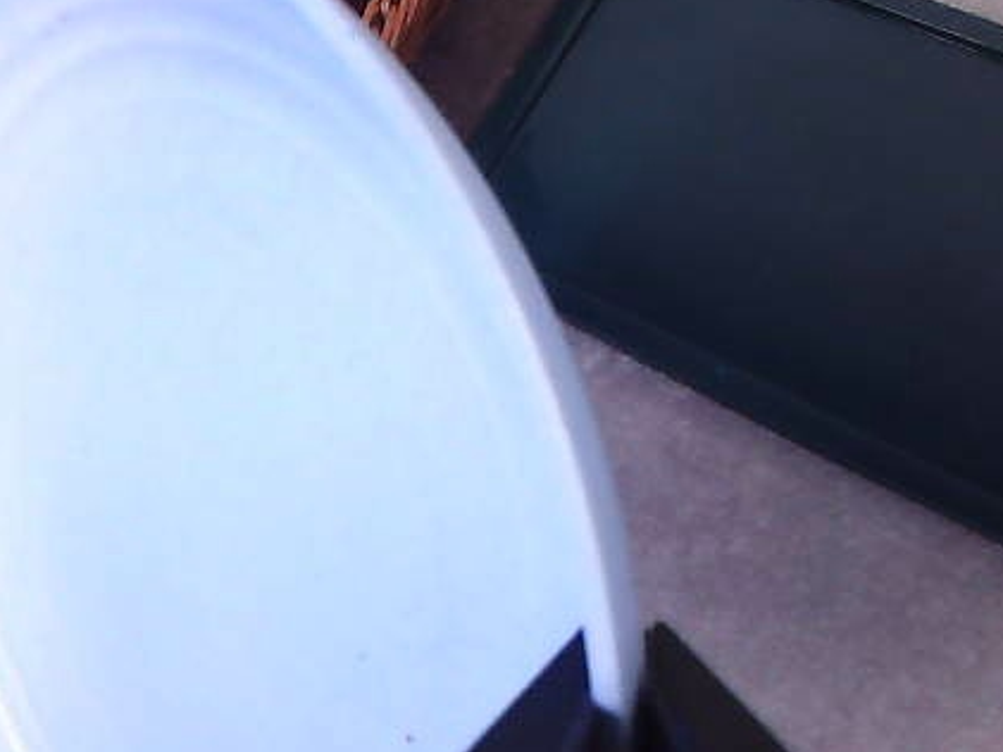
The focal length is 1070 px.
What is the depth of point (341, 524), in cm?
15.4
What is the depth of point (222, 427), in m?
0.164
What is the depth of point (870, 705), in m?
0.329
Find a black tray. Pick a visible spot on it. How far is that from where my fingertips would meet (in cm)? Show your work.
Where the fingertips would meet: pixel (628, 656), depth ~ 12.3 cm
Black tray: pixel (947, 246), depth ~ 36.0 cm
Forward = object depth - fingertip depth = 36.0 - 12.3 = 23.7 cm
Right of the fingertips ~ 10.9 cm
Down from the fingertips ~ -8.1 cm
Distance = sqrt(forward**2 + right**2 + down**2) = sqrt(23.7**2 + 10.9**2 + (-8.1)**2) = 27.3 cm
